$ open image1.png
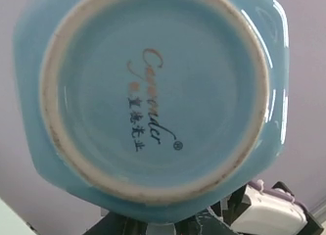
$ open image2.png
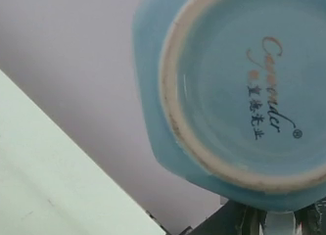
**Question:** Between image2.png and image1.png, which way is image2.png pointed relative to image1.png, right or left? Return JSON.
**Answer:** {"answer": "left"}

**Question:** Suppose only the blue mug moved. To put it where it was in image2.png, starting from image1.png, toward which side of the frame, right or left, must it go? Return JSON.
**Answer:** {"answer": "right"}

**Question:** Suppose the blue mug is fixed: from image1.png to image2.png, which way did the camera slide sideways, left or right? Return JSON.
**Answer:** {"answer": "left"}

